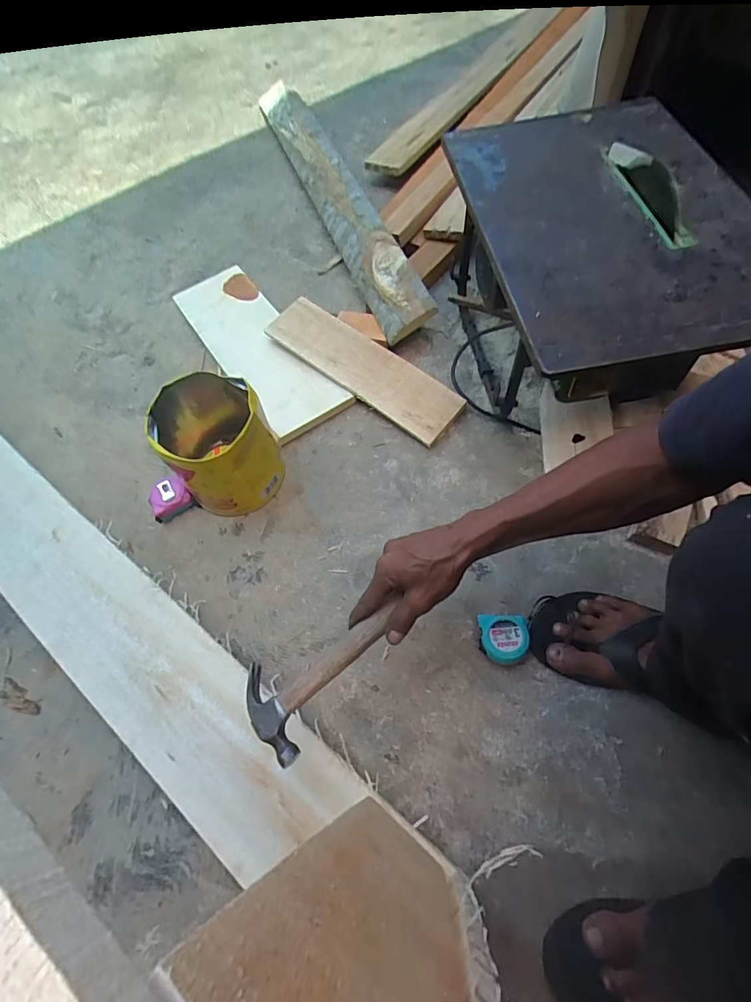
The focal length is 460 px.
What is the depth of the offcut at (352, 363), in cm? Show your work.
Edges: (284, 311), (450, 426)
True size ≈ 34.3 cm
Apparent size = √((450 − 284)² + (426 − 311)²) = 202 px
Distance = focal length × true size ÷ apparent size = 460 × 34.3 ÷ 202 = 78.1 cm
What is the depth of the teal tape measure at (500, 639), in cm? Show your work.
Edges: (478, 639), (530, 640)
True size ≈ 6.5 cm
Apparent size = √((530 − 478)² + (640 − 639)²) = 52 px
Distance = focal length × true size ÷ apparent size = 460 × 6.5 ÷ 52 = 57.5 cm
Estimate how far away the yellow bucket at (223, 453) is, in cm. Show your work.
Edges: (184, 375), (246, 515)
True size ≈ 22.6 cm
Apparent size = √((246 − 184)² + (515 − 375)²) = 153 px
Distance = focal length × true size ÷ apparent size = 460 × 22.6 ÷ 153 = 67.9 cm
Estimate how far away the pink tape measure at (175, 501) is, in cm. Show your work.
Edges: (151, 509), (188, 487)
True size ≈ 6.6 cm
Apparent size = √((188 − 151)² + (509 − 487)²) = 43 px
Distance = focal length × true size ÷ apparent size = 460 × 6.6 ÷ 43 = 70.6 cm
